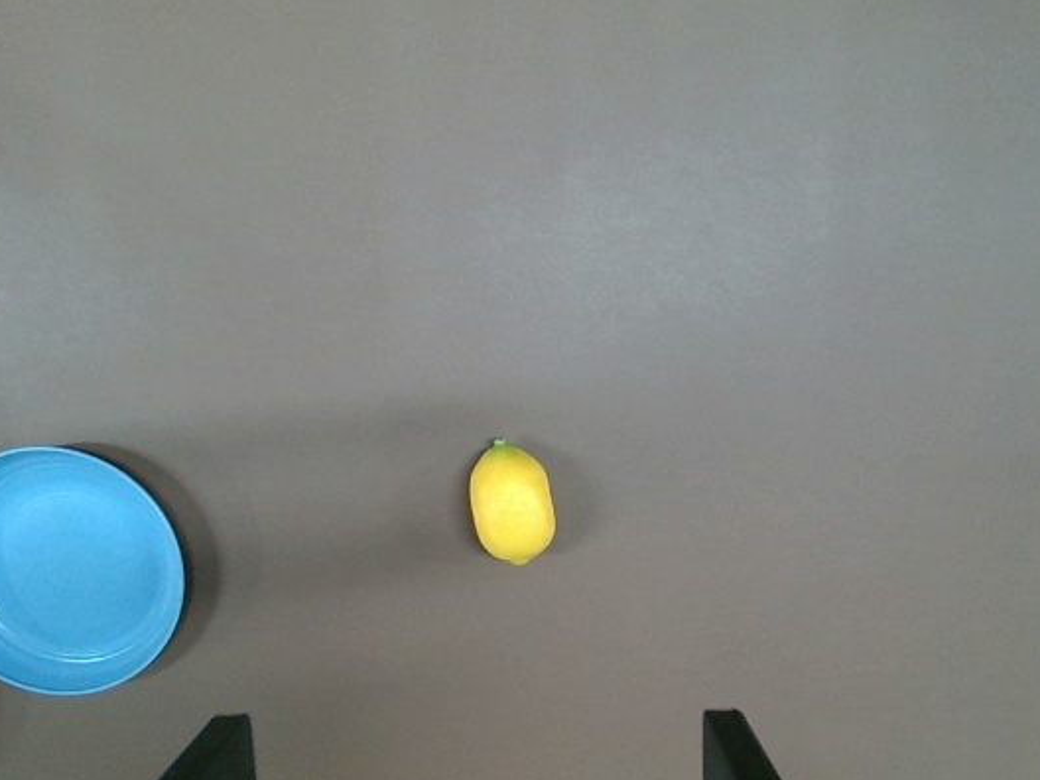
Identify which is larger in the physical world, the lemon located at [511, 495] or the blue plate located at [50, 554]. The blue plate
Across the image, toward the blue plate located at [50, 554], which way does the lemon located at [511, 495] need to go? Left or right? Left
